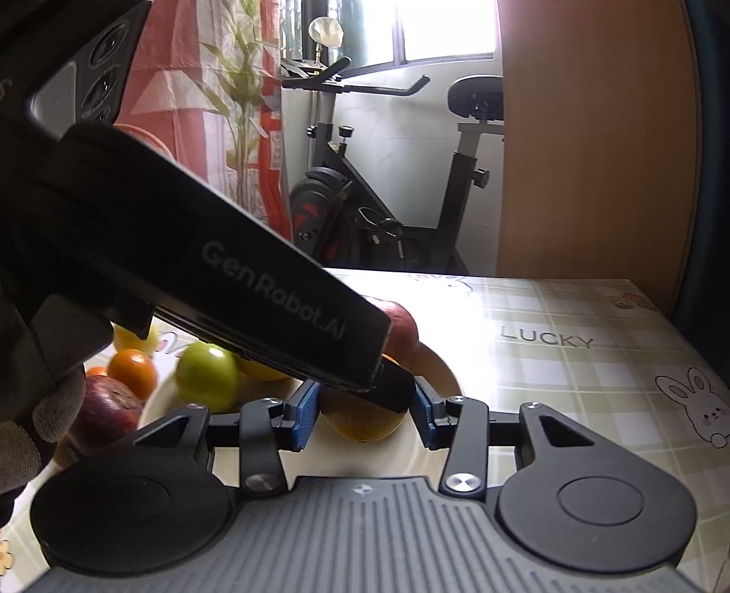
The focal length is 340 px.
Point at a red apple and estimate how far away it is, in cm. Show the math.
Position in the image: (401, 345)
Opposite edges: (386, 300), (409, 364)
Size in pixels = √((409 - 386)² + (364 - 300)²) = 68 px
Actual size ≈ 4.1 cm
Depth = focal length · actual size / size in pixels = 340 · 4.1 / 68 = 20.5 cm
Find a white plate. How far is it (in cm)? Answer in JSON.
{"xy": [331, 454], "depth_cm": 17.4}
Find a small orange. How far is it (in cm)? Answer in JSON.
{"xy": [130, 367], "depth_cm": 19.8}
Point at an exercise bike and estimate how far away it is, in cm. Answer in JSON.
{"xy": [343, 225], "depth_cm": 120.1}
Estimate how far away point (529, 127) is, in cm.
41.1
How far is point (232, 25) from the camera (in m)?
0.73
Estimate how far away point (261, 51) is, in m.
0.88
